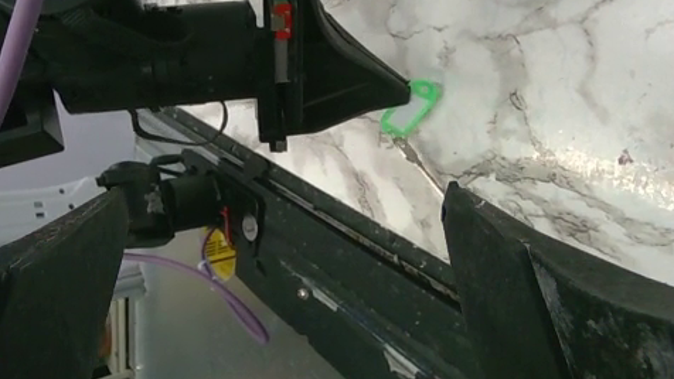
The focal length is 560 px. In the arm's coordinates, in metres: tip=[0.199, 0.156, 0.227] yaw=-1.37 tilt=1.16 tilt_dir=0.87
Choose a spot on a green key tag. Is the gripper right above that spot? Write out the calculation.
Green key tag: pixel (398, 120)
Spot straight below the gripper: (652, 140)
Error right in the picture ~ -0.175 m
Error up in the picture ~ 0.002 m
Picture right, in the arm's axes = (cos(yaw), sin(yaw)) = (cos(-1.37), sin(-1.37)) = (0.199, -0.980)
Picture up, in the arm's axes = (-sin(yaw), cos(yaw)) = (0.980, 0.199)
Move = error right * picture right + error up * picture up = -0.175 * (0.199, -0.980) + 0.002 * (0.980, 0.199) = (-0.033, 0.172) m
Goal = tip + move = (0.199, 0.156) + (-0.033, 0.172) = (0.166, 0.328) m
Distance to move = sqrt((-0.033)**2 + 0.172**2) = 0.175 m
Lined up (within 0.02 m)? 0.175 >= 0.02, so no
